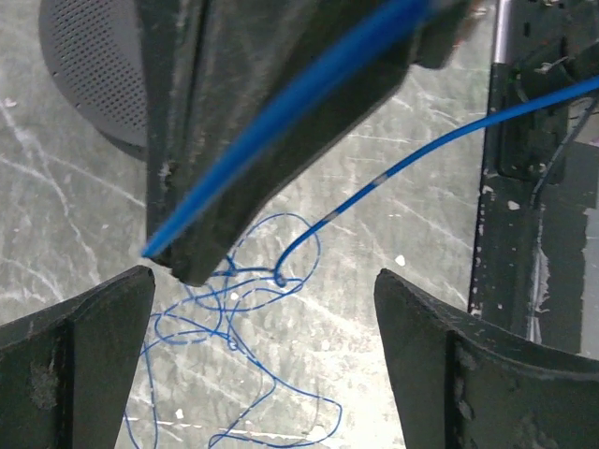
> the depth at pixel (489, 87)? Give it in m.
approximately 0.428 meters
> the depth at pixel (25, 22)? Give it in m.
approximately 0.358 meters
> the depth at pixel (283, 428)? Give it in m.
approximately 0.360 meters
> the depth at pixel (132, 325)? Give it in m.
approximately 0.125 meters
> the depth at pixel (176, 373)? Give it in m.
approximately 0.350 meters
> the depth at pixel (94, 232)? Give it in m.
approximately 0.350 meters
